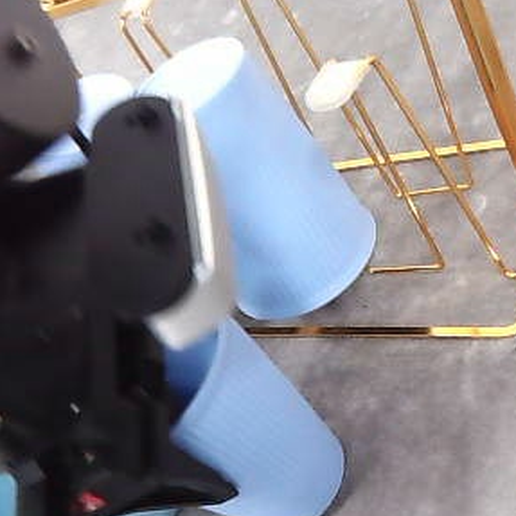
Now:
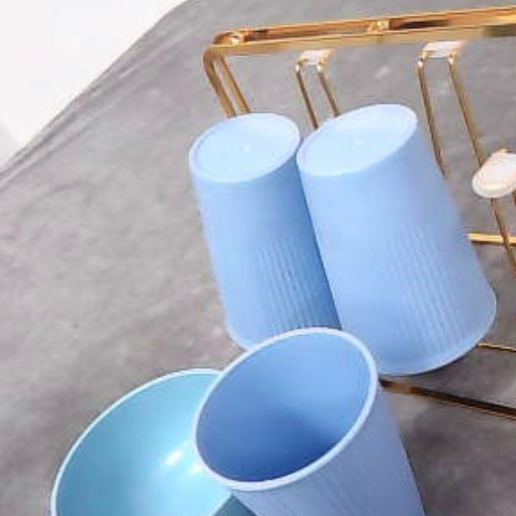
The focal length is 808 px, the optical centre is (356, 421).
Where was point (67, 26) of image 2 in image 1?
out of view
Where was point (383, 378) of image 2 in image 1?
[280, 324]
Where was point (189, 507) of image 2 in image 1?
hidden
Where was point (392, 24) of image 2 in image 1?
out of view
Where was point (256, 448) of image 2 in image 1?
hidden
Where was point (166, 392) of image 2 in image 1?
hidden
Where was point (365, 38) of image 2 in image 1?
out of view
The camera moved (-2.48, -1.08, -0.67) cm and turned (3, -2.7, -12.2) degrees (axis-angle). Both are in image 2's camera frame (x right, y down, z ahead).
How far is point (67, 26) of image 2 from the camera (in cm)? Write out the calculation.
Match in image 1: out of view, so can't triangulate
Estimated depth ~ 120.9 cm
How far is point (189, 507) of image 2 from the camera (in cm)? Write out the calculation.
Match in image 1: hidden, so can't triangulate
Estimated depth ~ 45.3 cm
